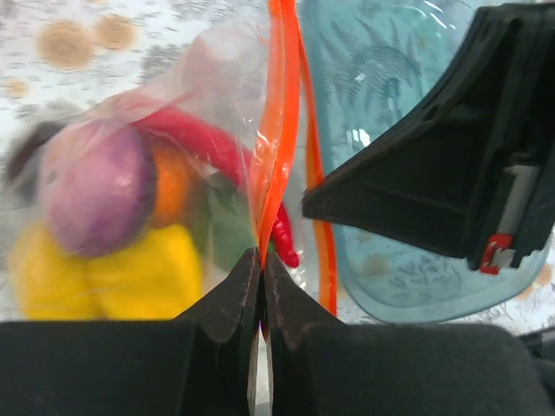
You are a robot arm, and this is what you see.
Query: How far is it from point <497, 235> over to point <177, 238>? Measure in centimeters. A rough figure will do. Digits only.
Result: 17
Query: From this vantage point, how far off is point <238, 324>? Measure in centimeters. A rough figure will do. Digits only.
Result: 8
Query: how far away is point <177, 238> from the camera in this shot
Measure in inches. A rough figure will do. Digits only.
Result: 9
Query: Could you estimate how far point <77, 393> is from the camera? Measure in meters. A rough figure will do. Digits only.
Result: 0.03
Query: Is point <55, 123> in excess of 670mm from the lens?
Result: no
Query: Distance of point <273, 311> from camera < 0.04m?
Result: no
